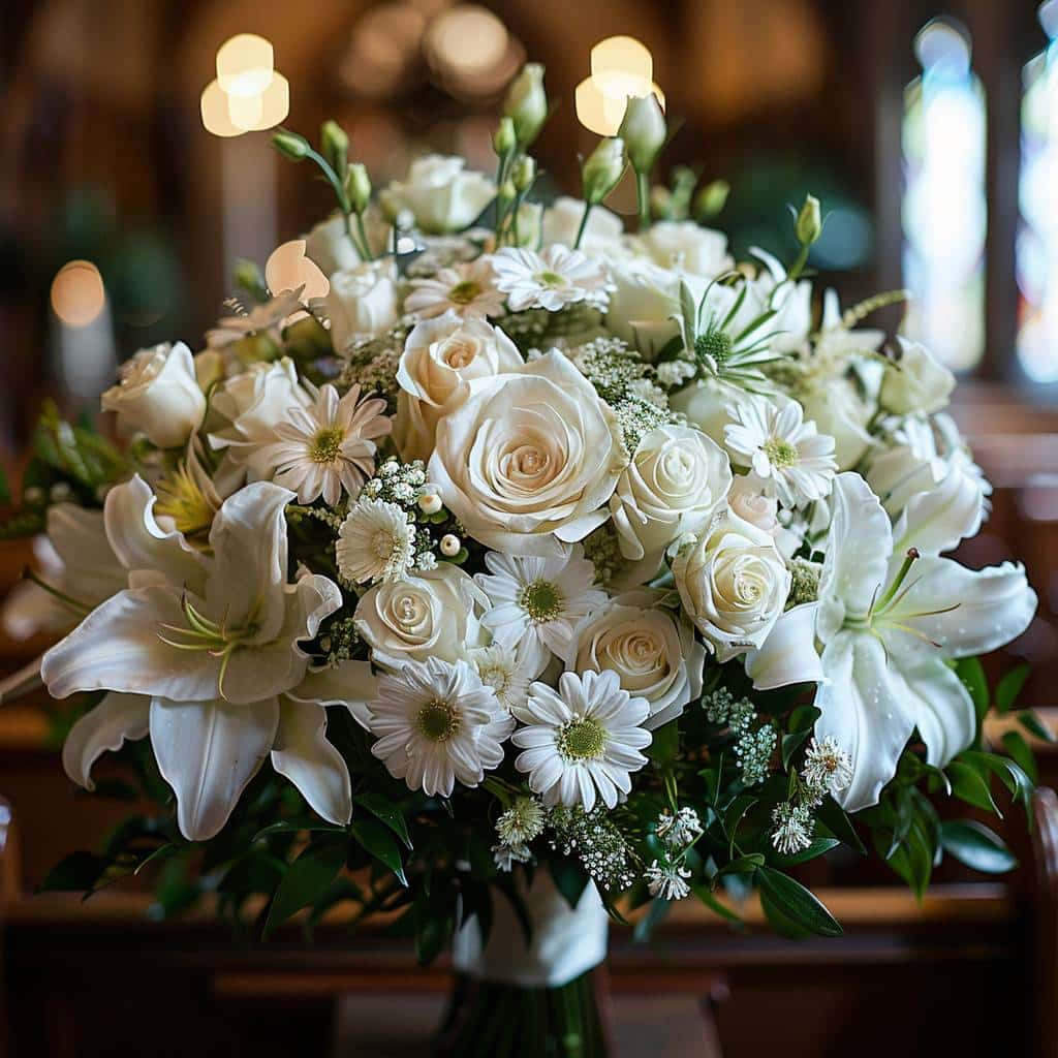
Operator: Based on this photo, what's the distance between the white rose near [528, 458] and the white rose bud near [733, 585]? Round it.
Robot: Somewhere around 10 centimeters.
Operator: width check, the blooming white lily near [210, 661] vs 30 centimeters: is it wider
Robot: no
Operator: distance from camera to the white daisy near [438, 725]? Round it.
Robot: It's 72 centimeters away.
